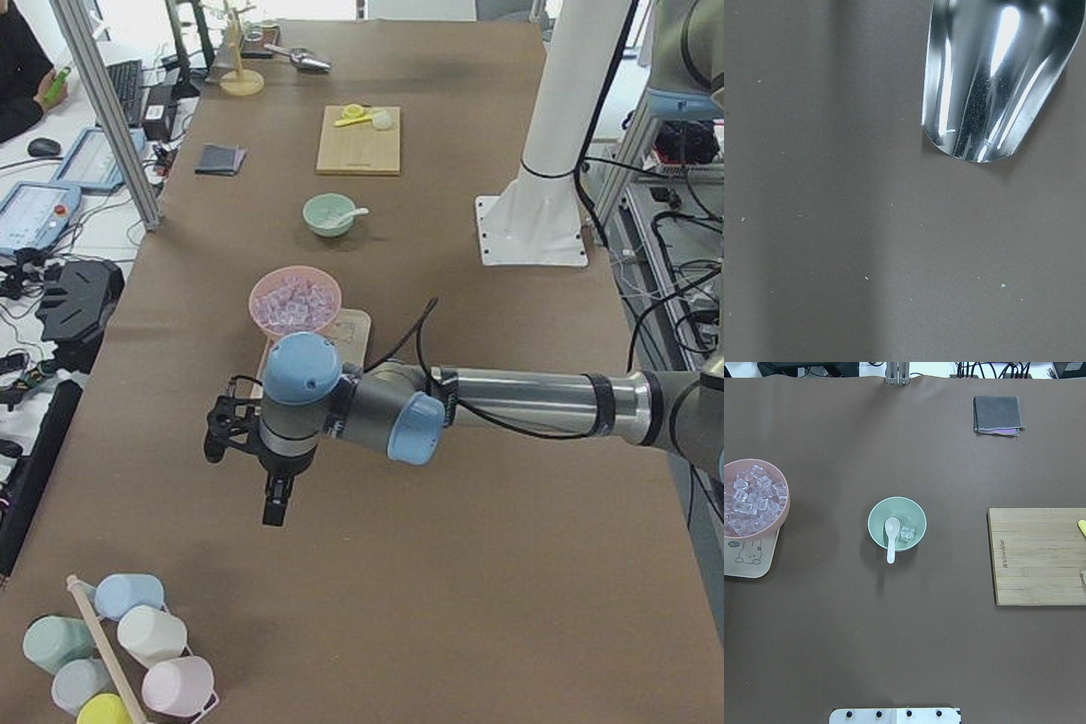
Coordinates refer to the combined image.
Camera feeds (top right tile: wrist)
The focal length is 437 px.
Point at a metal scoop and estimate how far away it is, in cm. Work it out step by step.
Position in the image: (1004, 69)
Opposite edges: (924, 69), (1057, 79)
Size in pixels = √((1057 - 924)² + (79 - 69)²) = 133 px
Actual size ≈ 8.8 cm
Depth = focal length · actual size / size in pixels = 437 · 8.8 / 133 = 28.9 cm
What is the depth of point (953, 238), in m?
0.326
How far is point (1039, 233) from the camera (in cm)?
32.5
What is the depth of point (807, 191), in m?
0.327
